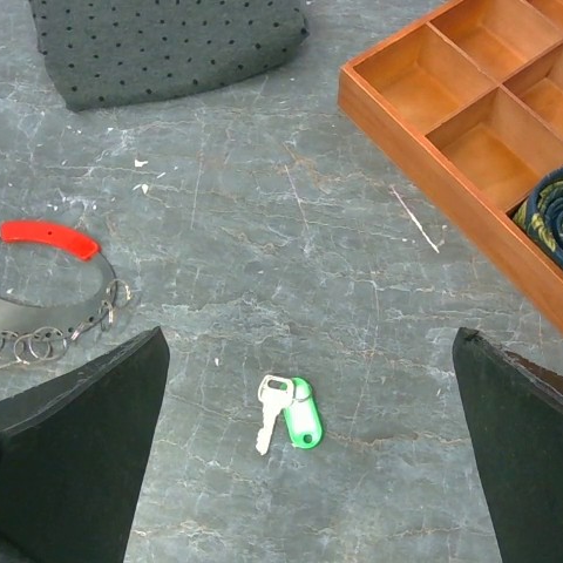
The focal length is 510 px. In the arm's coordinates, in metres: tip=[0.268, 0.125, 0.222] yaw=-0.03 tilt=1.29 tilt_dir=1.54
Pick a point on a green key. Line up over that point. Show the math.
Green key: at (302, 416)
Going straight down, the gripper lands at: (310, 428)
Offset right in the image ≈ -0.005 m
Offset up in the image ≈ 0.008 m
Image right, in the arm's axes = (cos(yaw), sin(yaw)) = (cos(-0.03), sin(-0.03)) = (1.000, -0.030)
Image up, in the arm's axes = (-sin(yaw), cos(yaw)) = (0.030, 1.000)
Move = offset right · image right + offset up · image up = -0.005 · (1.000, -0.030) + 0.008 · (0.030, 1.000) = (-0.005, 0.008) m
New position = tip + move = (0.268, 0.125) + (-0.005, 0.008) = (0.263, 0.133) m
Distance to move = √((-0.005)² + 0.008²) = 0.009 m
Lined up already (within 0.02 m)? 0.009 < 0.02, so yes
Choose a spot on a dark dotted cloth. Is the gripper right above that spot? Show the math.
Dark dotted cloth: at (133, 52)
Going straight down, the gripper lands at: (310, 428)
Offset right in the image ≈ -0.157 m
Offset up in the image ≈ 0.314 m
Image right, in the arm's axes = (cos(yaw), sin(yaw)) = (cos(-0.03), sin(-0.03)) = (1.000, -0.030)
Image up, in the arm's axes = (-sin(yaw), cos(yaw)) = (0.030, 1.000)
Move = offset right · image right + offset up · image up = -0.157 · (1.000, -0.030) + 0.314 · (0.030, 1.000) = (-0.148, 0.319) m
New position = tip + move = (0.268, 0.125) + (-0.148, 0.319) = (0.120, 0.444) m
Distance to move = √((-0.148)² + 0.319²) = 0.352 m
Lined up (within 0.02 m)? 0.352 ≥ 0.02, so no
